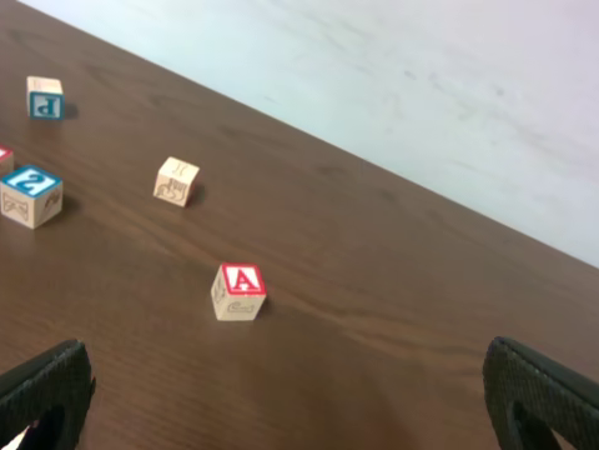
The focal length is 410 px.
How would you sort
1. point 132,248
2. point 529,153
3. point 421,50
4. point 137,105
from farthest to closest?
point 529,153 > point 421,50 > point 137,105 > point 132,248

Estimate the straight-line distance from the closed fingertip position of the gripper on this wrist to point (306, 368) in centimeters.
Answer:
21.1

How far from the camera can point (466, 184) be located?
2.074ft

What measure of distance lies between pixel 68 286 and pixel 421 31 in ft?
1.680

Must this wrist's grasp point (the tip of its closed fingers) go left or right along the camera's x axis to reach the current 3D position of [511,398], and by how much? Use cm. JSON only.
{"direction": "right", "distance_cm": 4.7}

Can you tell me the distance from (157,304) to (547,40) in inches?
22.07

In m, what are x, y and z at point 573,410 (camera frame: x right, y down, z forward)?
(0.044, 0.030, 0.066)

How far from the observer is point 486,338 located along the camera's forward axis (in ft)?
1.323

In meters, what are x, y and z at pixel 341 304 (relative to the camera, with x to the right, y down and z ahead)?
(0.036, 0.070, 0.359)

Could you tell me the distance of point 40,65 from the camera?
1.522 ft

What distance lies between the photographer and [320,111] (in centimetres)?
60.7

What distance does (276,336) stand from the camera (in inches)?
11.98

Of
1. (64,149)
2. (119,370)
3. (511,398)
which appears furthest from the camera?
(64,149)

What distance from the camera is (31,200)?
0.272 meters

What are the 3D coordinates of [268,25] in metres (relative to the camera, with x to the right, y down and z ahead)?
(-0.043, -0.277, 0.558)

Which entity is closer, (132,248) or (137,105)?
(132,248)

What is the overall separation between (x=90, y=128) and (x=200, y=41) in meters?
0.248

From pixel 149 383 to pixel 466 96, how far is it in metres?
0.536

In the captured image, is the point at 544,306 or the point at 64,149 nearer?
the point at 64,149

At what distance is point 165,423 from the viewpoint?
22.7 centimetres

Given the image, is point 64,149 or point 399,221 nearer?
point 64,149

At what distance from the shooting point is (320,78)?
58.3cm

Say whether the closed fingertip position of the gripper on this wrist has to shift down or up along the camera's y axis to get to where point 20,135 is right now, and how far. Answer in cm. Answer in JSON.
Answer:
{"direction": "up", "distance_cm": 11.7}

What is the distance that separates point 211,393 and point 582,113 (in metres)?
0.593

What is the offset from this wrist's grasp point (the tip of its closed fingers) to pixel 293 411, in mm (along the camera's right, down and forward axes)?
(1, 87, 169)

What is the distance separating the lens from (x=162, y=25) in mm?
576

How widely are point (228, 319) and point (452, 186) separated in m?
0.463
